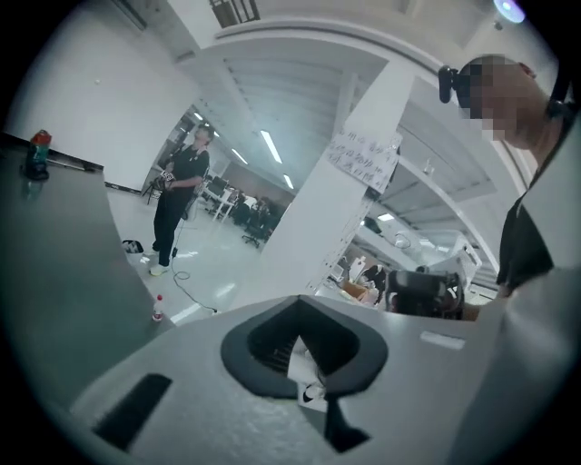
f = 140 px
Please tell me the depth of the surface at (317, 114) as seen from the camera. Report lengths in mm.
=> roughly 1710 mm
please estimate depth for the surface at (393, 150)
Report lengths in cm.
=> roughly 53.8 cm
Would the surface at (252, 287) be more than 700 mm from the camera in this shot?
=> nope
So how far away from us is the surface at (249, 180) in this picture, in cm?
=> roughly 441.6 cm
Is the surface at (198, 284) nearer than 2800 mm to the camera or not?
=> yep
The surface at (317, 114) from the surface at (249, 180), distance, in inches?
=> roughly 129.6 in
